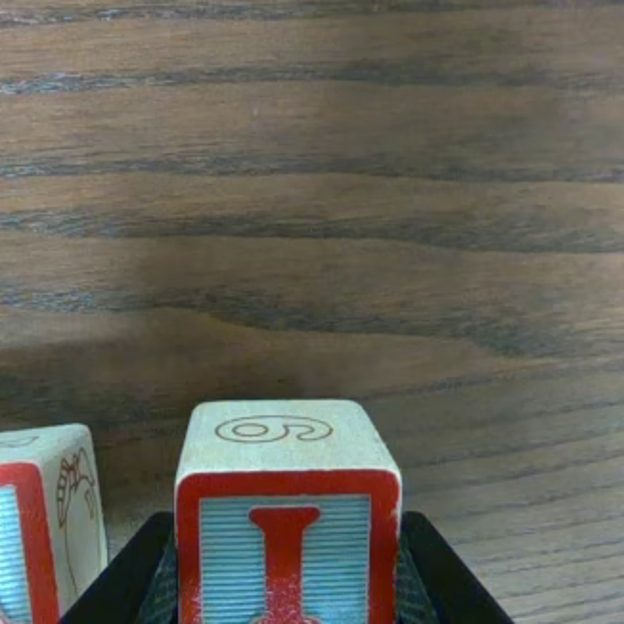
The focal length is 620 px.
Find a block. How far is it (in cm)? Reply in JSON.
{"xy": [288, 477], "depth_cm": 8.0}
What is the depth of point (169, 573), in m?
0.082
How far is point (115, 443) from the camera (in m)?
0.114
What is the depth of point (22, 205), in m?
0.112
